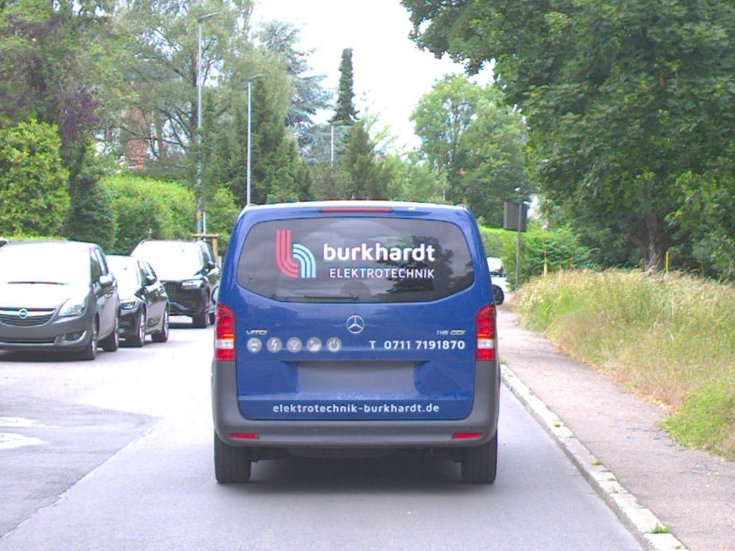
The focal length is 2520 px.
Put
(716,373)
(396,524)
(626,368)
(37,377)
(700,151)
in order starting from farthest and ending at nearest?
(700,151)
(626,368)
(37,377)
(716,373)
(396,524)

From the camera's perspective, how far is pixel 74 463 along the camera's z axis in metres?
17.8

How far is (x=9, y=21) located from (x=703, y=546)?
5236cm

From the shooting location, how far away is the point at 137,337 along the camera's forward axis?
121ft

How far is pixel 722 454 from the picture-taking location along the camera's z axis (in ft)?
61.0

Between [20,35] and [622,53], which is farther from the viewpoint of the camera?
[20,35]

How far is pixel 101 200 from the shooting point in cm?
7563

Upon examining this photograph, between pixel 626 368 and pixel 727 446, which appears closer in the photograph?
pixel 727 446

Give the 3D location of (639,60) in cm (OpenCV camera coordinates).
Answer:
(371, -291, 3431)

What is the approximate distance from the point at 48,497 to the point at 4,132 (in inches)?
1880

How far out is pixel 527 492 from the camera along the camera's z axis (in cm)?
1599

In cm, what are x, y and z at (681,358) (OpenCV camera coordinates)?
(322, 85, 2579)

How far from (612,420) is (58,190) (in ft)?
138

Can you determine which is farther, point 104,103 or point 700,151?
point 104,103

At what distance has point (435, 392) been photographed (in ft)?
50.5

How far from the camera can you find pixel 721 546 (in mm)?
12558

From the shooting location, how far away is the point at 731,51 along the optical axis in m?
34.0

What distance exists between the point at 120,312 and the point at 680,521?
21576mm

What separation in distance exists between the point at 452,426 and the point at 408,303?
79cm

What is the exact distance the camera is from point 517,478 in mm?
16055

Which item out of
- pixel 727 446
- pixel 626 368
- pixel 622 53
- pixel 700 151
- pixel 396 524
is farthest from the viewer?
pixel 700 151

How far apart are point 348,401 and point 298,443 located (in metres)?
0.39

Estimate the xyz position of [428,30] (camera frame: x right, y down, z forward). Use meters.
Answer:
(1.84, -7.37, 76.29)
